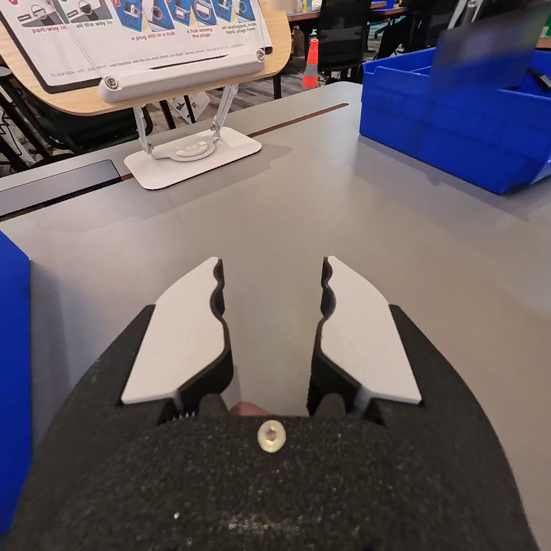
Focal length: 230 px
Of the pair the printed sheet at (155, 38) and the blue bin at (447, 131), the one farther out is the blue bin.
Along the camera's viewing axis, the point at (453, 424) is 2.1 inches out.
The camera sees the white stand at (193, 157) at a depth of 16.1 inches.
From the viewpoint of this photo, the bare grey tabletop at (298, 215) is 11.8 inches away.
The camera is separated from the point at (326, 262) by 4.7 inches.
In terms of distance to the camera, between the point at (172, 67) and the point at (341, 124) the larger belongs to the point at (341, 124).
